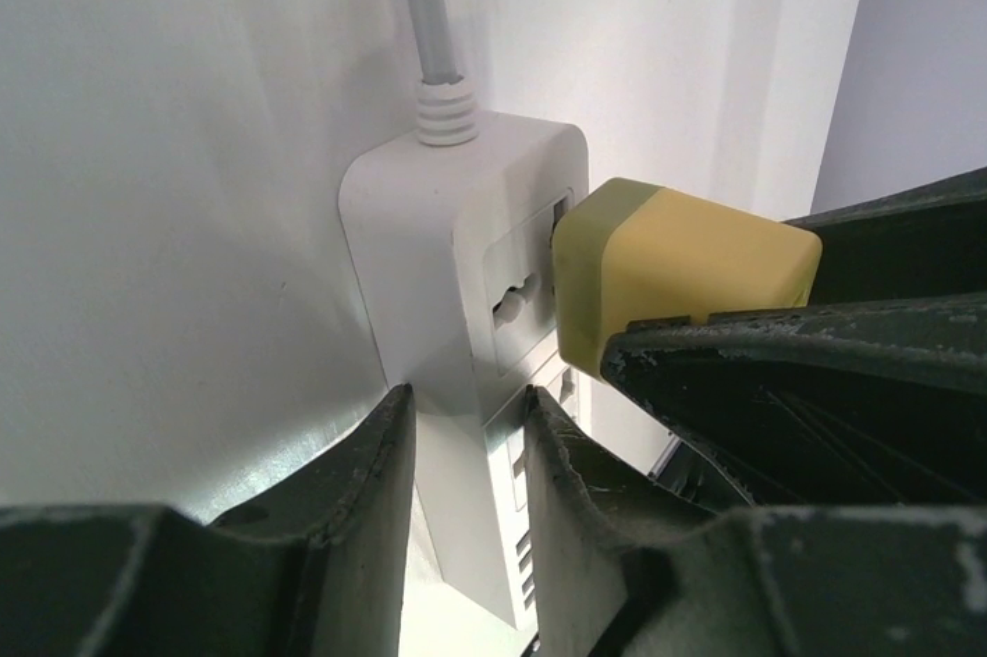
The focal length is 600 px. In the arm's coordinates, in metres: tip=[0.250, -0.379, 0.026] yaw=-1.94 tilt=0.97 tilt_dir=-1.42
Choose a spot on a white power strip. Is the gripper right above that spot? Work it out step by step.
White power strip: at (453, 210)
Spot straight below the gripper: (415, 373)
Gap right in the picture ~ -0.018 m, after correcting for the viewing angle (in raw pixels, the point is right of the landing spot)
Gap up in the picture ~ 0.053 m
Picture right, in the arm's axes = (cos(yaw), sin(yaw)) = (cos(-1.94), sin(-1.94)) = (-0.361, -0.933)
Picture up, in the arm's axes = (-sin(yaw), cos(yaw)) = (0.933, -0.361)
Move = gap right * picture right + gap up * picture up = -0.018 * (-0.361, -0.933) + 0.053 * (0.933, -0.361) = (0.056, -0.002) m
Goal = tip + move = (0.250, -0.379) + (0.056, -0.002) = (0.306, -0.381) m
Length of the move = sqrt(0.056**2 + (-0.002)**2) = 0.056 m
Lined up (within 0.02 m)? 0.056 >= 0.02, so no
